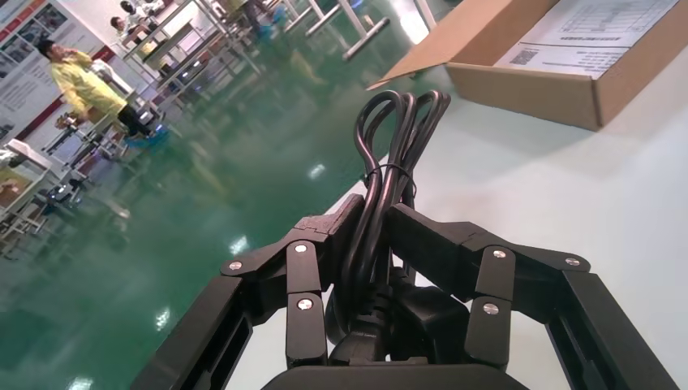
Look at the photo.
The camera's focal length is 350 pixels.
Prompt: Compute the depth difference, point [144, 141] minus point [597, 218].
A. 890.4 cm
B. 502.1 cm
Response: B

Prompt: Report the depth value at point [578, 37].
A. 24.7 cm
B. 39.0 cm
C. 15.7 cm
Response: B

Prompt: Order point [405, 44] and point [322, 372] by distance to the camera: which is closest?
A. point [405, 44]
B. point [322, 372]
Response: B

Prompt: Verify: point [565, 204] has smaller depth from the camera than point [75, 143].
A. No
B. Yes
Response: B

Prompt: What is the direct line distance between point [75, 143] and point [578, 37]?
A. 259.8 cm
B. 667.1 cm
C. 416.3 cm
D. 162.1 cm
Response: B

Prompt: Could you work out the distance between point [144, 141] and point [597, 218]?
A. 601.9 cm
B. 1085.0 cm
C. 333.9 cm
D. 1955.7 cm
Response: A

